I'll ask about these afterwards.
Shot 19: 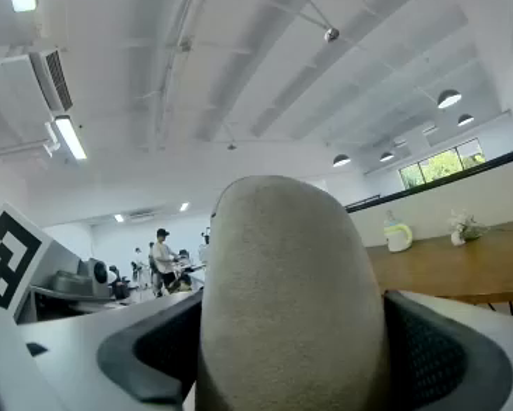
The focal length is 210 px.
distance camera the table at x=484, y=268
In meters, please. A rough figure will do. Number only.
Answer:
0.4
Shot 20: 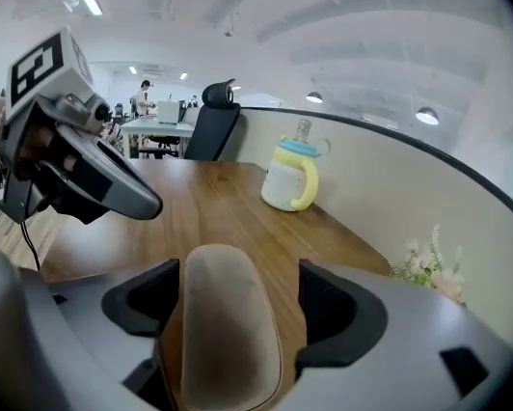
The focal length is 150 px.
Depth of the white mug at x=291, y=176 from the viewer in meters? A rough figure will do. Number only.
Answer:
0.3
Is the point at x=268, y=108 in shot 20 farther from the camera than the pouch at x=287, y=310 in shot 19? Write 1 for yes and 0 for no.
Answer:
1
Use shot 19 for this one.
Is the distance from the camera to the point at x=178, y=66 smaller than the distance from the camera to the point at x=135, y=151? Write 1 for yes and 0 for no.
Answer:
1
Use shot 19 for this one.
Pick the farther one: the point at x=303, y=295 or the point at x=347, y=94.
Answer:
point at x=347, y=94
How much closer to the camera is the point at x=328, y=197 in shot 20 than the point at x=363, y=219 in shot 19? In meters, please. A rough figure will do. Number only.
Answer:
0.8
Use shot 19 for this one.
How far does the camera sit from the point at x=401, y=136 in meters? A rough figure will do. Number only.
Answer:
5.3
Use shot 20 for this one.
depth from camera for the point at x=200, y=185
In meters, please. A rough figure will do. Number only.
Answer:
0.4
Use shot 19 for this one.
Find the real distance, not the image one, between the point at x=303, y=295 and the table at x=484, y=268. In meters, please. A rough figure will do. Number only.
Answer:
0.7
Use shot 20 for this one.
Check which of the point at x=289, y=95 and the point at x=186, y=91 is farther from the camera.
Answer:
point at x=289, y=95
